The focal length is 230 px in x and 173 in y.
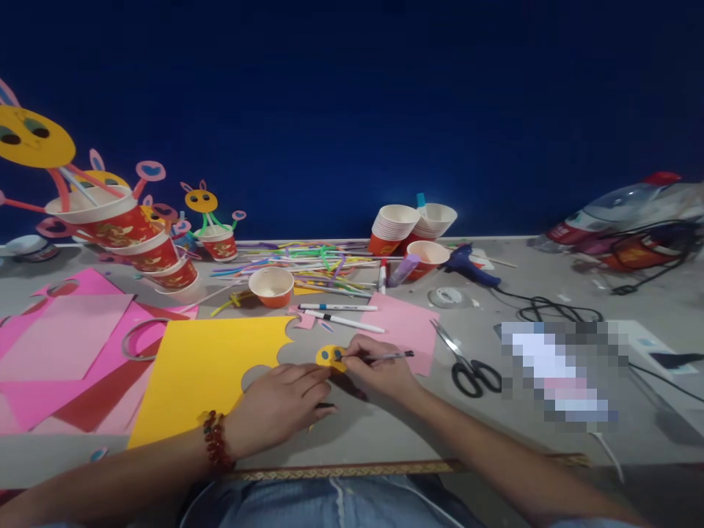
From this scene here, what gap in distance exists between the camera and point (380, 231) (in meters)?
0.46

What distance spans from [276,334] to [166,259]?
22.9cm

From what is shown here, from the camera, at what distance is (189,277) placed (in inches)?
12.73

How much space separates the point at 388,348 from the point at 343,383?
10.5 centimetres

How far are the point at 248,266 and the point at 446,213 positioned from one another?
42.0 centimetres

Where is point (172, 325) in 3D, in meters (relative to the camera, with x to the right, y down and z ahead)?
(-0.294, 0.137, 0.327)

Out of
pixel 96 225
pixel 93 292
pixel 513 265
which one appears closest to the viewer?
pixel 96 225

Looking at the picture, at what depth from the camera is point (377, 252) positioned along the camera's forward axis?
1.706 feet

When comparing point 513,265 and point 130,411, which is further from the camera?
point 513,265

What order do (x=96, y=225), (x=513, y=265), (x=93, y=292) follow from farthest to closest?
(x=513, y=265), (x=93, y=292), (x=96, y=225)

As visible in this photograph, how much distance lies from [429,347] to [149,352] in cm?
44.7

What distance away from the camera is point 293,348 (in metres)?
0.36

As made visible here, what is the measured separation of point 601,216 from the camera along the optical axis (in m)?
0.55

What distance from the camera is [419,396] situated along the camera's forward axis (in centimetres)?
30.6

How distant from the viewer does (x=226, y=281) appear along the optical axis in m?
0.42

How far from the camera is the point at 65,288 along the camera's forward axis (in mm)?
342

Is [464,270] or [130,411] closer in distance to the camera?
[130,411]

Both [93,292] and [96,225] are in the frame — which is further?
[93,292]

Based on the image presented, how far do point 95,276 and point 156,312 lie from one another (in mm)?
193

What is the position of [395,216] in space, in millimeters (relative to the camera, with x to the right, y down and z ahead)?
(83, -128, 488)

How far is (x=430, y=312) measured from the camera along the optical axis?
0.46m

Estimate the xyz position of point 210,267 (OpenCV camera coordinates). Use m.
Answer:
(-0.299, 0.011, 0.438)

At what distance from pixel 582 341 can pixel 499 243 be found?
32.0 centimetres
